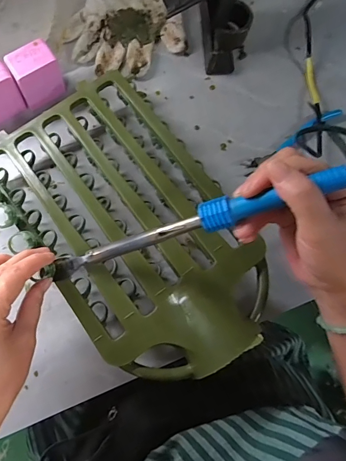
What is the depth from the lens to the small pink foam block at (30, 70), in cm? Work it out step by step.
Edge pixels: (23, 45), (52, 102)
True span across the view ~ 7.9 cm
Span in the image = sqrt((52 - 23)**2 + (102 - 45)**2) = 64 px
Focal length ~ 360 px
Depth = focal length * true span / span in the image = 360 * 7.9 / 64 = 44.4 cm
